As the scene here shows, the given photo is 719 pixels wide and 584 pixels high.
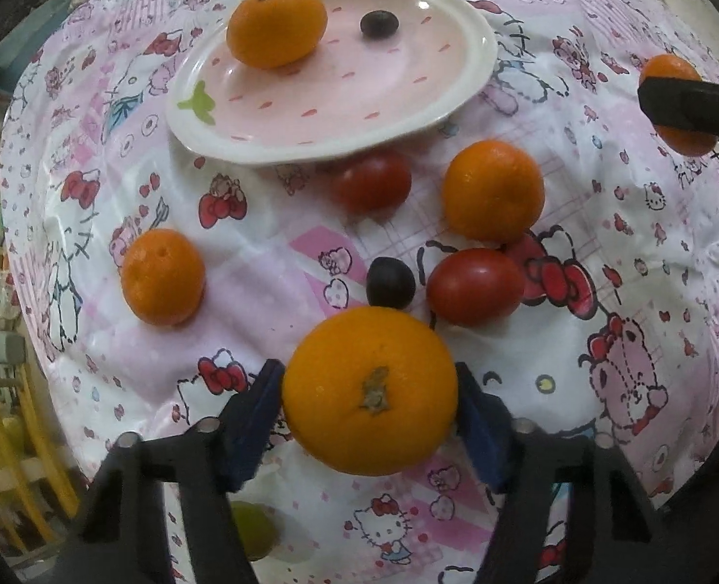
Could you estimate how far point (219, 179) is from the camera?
0.450 ft

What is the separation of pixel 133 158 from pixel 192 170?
5.7 cm

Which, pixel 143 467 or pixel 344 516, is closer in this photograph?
pixel 143 467

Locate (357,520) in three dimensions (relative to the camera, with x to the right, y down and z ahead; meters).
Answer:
(-0.001, 0.103, 0.106)

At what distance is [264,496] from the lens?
0.113 meters

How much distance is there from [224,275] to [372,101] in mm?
119

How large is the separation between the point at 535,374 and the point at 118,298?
0.214 m

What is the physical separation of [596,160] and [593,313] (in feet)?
0.275

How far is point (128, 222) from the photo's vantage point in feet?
0.437

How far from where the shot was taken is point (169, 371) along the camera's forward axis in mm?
124

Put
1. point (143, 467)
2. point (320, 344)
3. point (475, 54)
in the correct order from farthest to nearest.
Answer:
1. point (475, 54)
2. point (320, 344)
3. point (143, 467)

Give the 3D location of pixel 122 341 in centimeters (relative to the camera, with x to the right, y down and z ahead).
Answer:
(-12.7, 2.7, 12.1)

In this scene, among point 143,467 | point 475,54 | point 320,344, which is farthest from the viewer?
point 475,54

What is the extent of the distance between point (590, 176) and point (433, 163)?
0.290 feet

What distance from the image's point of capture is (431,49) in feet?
0.451

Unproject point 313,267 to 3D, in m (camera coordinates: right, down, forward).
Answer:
(-0.020, -0.011, 0.131)

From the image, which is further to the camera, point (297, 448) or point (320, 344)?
point (297, 448)

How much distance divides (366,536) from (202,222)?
170mm

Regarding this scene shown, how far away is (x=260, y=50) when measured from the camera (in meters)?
0.124

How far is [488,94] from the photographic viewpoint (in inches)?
4.87

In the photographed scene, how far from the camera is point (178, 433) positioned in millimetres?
119

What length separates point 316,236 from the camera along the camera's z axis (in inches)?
5.20

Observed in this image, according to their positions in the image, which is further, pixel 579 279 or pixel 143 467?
pixel 579 279
